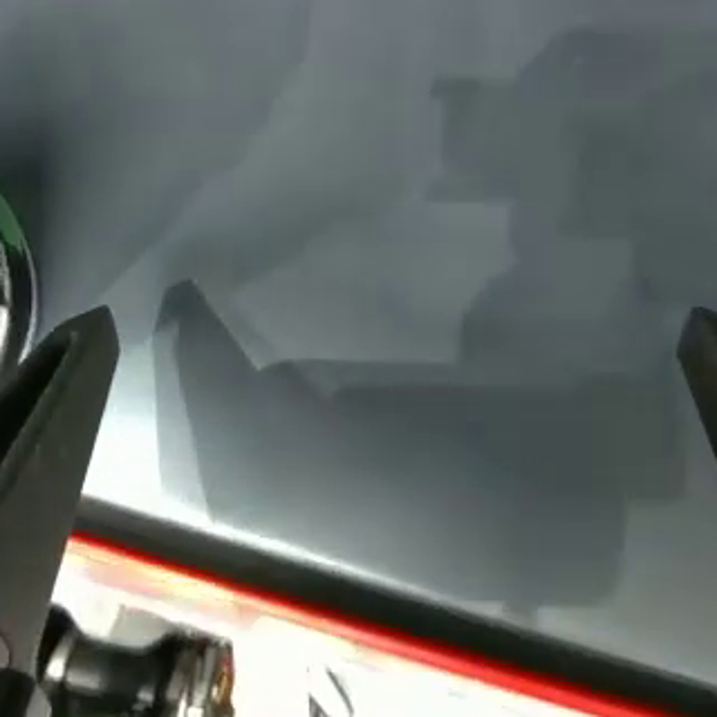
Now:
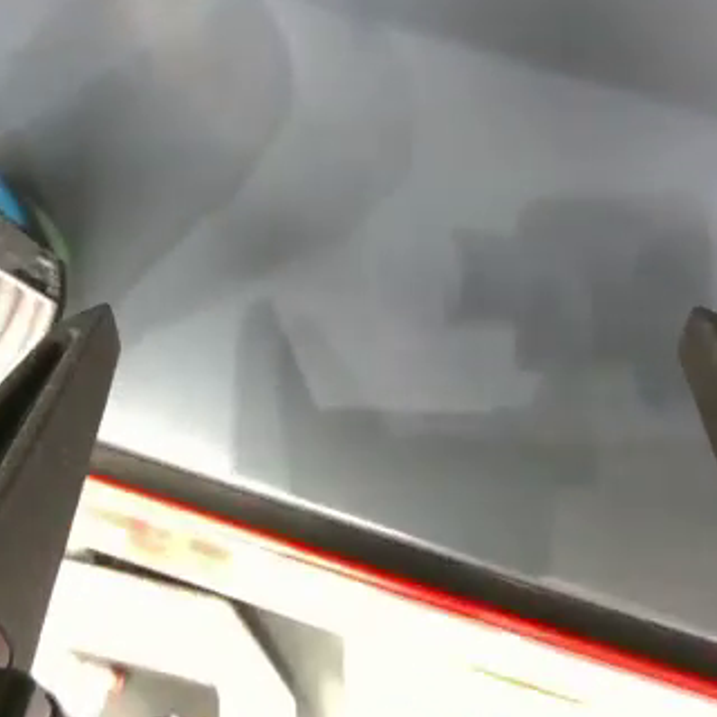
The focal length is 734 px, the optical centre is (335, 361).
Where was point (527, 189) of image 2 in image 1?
[558, 135]
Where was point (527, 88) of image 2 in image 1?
out of view
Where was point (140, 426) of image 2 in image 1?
hidden
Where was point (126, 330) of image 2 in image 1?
hidden
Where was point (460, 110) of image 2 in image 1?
[471, 29]
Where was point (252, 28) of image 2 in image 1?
out of view
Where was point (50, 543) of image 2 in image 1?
on the gripper
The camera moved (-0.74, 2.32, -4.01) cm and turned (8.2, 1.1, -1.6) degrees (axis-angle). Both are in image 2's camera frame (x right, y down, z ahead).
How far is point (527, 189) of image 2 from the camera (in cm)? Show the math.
Match in image 1: (558, 135)
Lens distortion: small
Without the rotation = (558, 135) rotated by (-8.2, -1.1, 1.6) degrees = (540, 253)
Shift in y = 253 - 189 = 64 px
Pixels from centre = 253 - 361 = -108 px
Depth = (focal length * move down - pixels from centre * move ahead) / shift = (734 * 2.32 - (-108) * (-4.01)) / 64 = (1702.88 - 433.08) / 64 = 1269.8 / 64 = 19.8 cm
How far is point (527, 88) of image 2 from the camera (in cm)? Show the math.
Match in image 1: out of view, so can't triangulate
Depth: about 20.8 cm
